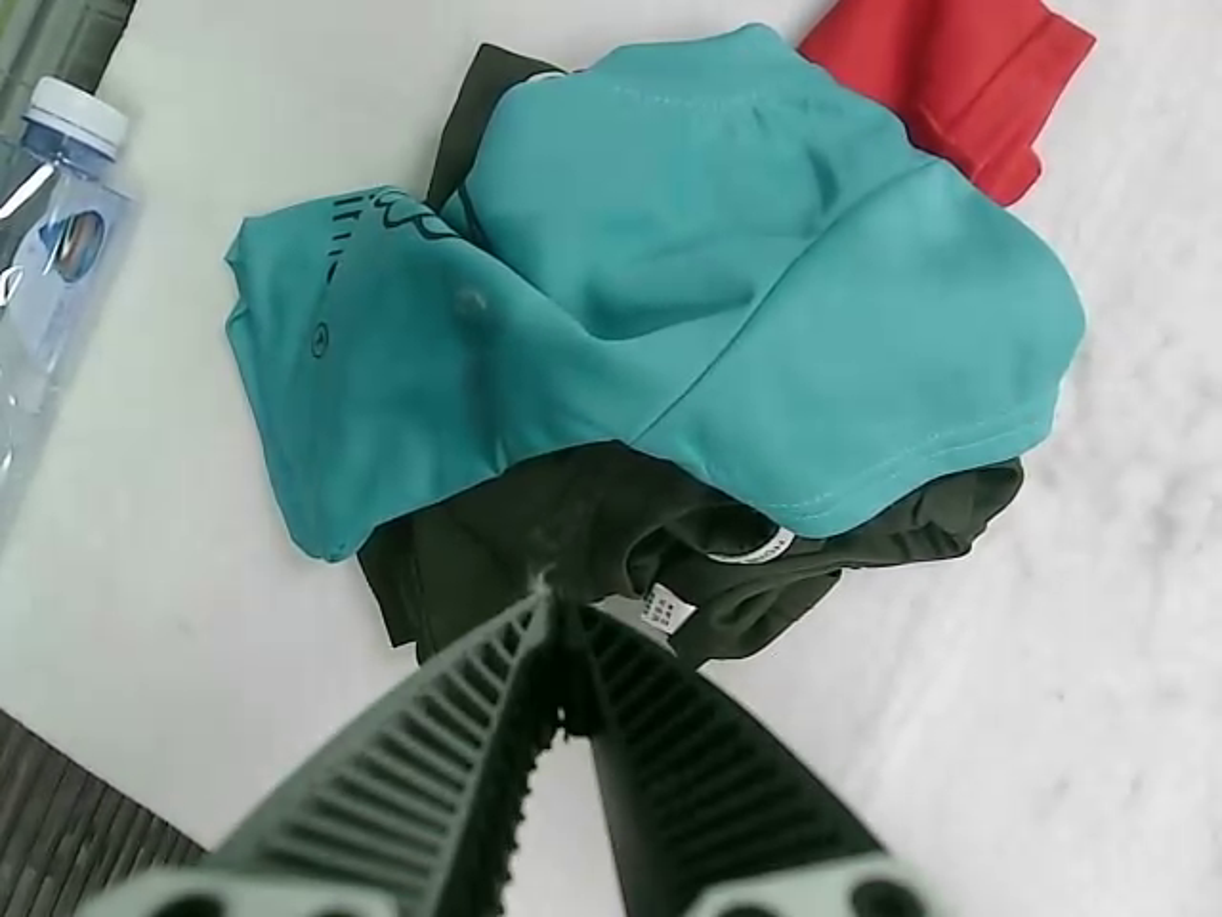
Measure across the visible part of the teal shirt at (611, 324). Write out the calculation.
Actual size: about 26.2 cm
Edge pixels: (260, 427), (1003, 211)
Size in pixels = sqrt((1003 - 260)^2 + (427 - 211)^2) = 774 px
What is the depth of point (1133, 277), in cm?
26.6
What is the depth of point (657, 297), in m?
0.229
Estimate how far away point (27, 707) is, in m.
0.353
